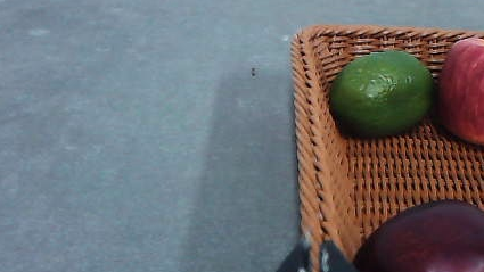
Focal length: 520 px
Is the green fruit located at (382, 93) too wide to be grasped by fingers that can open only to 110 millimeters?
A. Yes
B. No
B
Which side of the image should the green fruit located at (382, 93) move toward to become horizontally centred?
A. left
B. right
A
